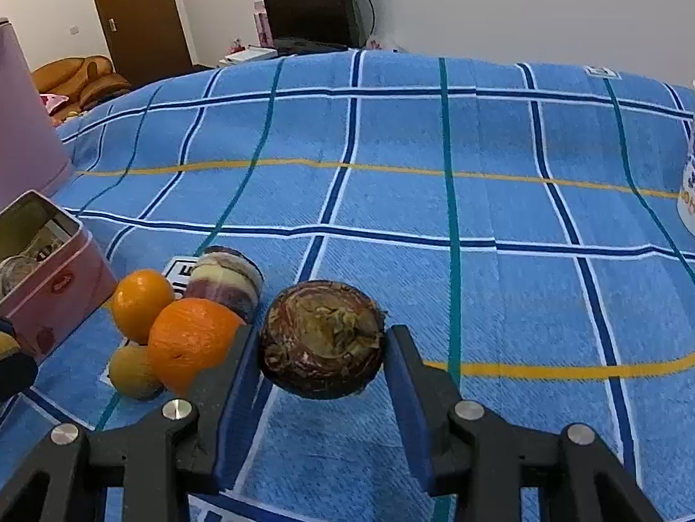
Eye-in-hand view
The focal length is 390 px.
Width across the dark brown wrinkled fruit, please.

approx. 3.7 cm

From the camera, how far is the dark brown wrinkled fruit?

approx. 10.9 cm

What's the distance to the blue checked cloth from the camera position?

approx. 24.2 cm

